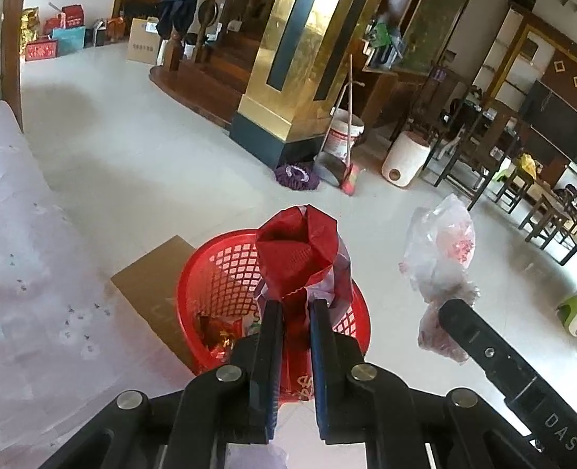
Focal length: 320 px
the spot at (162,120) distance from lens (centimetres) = 215.8
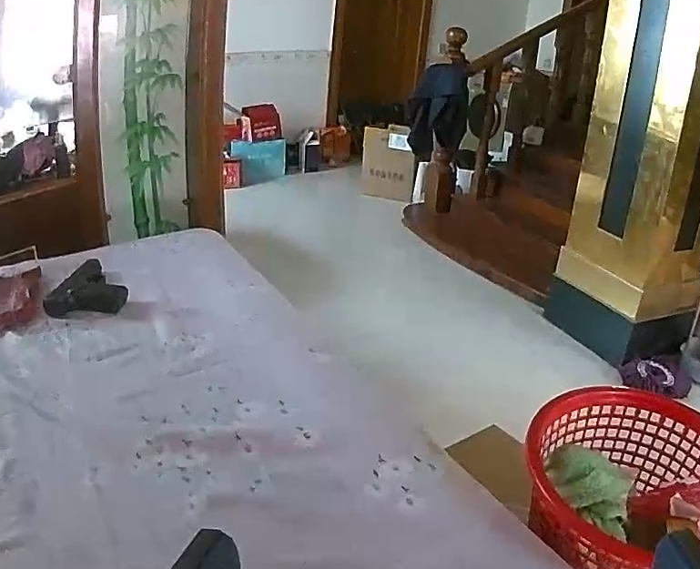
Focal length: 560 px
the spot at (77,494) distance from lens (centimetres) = 38.4
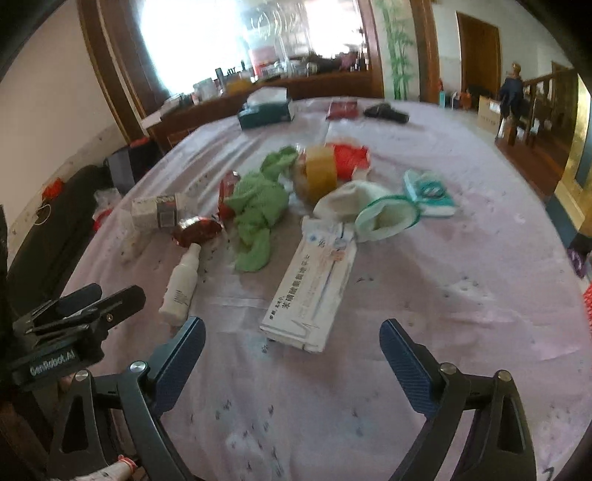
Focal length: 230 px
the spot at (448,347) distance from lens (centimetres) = 13.3
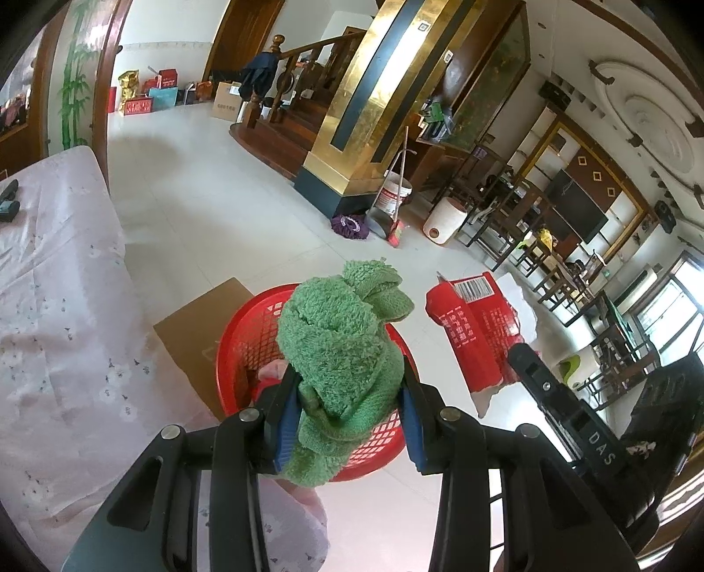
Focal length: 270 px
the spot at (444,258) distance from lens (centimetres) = 231.0
